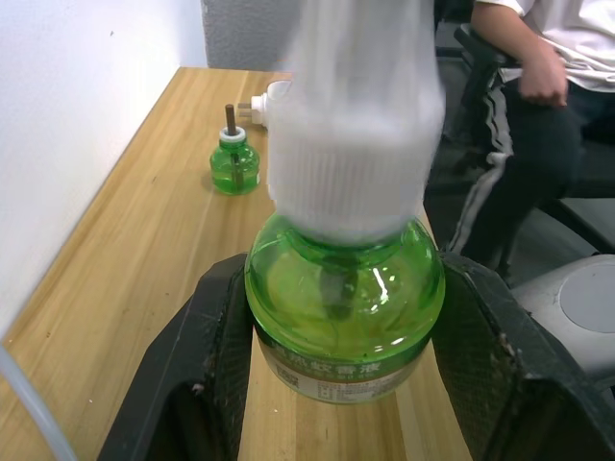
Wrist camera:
<question>Estimate how far from the lens the round green liquid bottle at x=344, y=307 is. In cm, please. Format: JSON</question>
<answer>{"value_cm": 6.8}</answer>
<question>Estimate how far from the lens the spot at pixel x=284, y=182 is. In cm, please. Format: JSON</question>
<answer>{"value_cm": 6.2}</answer>
<question>Estimate how far from the lens the spot at pixel x=550, y=29 is. In cm, please. Format: JSON</question>
<answer>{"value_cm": 86.4}</answer>
<question>Estimate how far from the lens the spot at pixel x=335, y=335 is. In cm, please. Format: JSON</question>
<answer>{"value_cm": 6.9}</answer>
